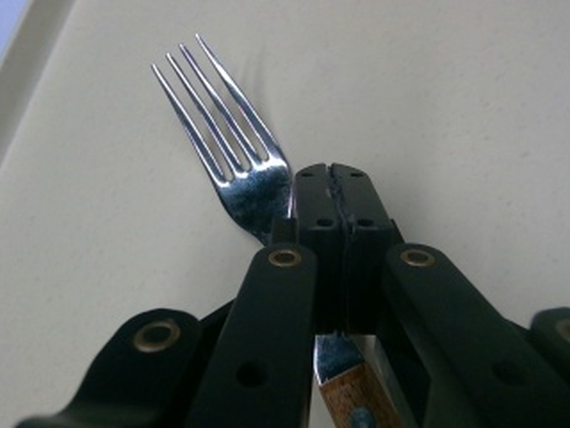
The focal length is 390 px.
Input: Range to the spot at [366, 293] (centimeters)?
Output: 8.0 cm
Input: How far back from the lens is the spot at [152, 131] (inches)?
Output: 5.5 in
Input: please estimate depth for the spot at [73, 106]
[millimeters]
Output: 156 mm
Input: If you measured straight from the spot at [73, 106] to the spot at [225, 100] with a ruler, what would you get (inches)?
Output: 2.6 in
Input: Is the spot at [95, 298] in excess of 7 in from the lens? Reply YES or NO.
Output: NO
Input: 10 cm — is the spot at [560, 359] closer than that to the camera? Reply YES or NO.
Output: YES
